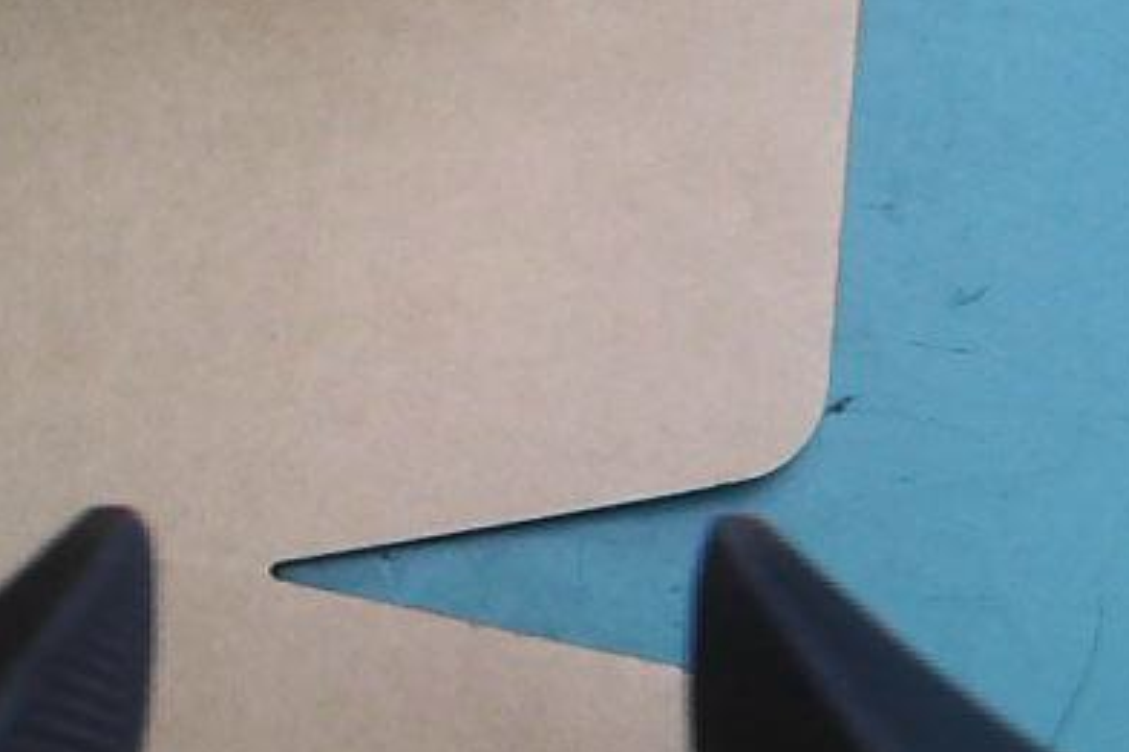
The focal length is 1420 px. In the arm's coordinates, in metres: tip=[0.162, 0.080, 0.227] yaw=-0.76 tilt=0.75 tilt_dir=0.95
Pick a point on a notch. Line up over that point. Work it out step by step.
Notch: at (496, 580)
Spot straight below the gripper: (503, 710)
Gap right in the image ~ -0.001 m
Gap up in the image ~ 0.023 m
Image right, in the arm's axes = (cos(yaw), sin(yaw)) = (cos(-0.76), sin(-0.76)) = (0.725, -0.689)
Image up, in the arm's axes = (-sin(yaw), cos(yaw)) = (0.689, 0.725)
Move = gap right * image right + gap up * image up = -0.001 * (0.725, -0.689) + 0.023 * (0.689, 0.725) = (0.015, 0.017) m
Target = tip + move = (0.162, 0.080) + (0.015, 0.017) = (0.177, 0.097) m
Length of the move = sqrt(0.015**2 + 0.017**2) = 0.023 m
Lined up to begin with (within 0.02 m)? 0.023 >= 0.02, so no
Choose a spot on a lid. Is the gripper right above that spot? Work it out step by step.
Lid: at (61, 133)
Spot straight below the gripper: (503, 710)
Gap right in the image ~ -0.091 m
Gap up in the image ~ 0.113 m
Image right, in the arm's axes = (cos(yaw), sin(yaw)) = (cos(-0.76), sin(-0.76)) = (0.725, -0.689)
Image up, in the arm's axes = (-sin(yaw), cos(yaw)) = (0.689, 0.725)
Move = gap right * image right + gap up * image up = -0.091 * (0.725, -0.689) + 0.113 * (0.689, 0.725) = (0.012, 0.145) m
Target = tip + move = (0.162, 0.080) + (0.012, 0.145) = (0.174, 0.225) m
Length of the move = sqrt(0.012**2 + 0.145**2) = 0.145 m
Lined up (within 0.02 m)? 0.145 >= 0.02, so no
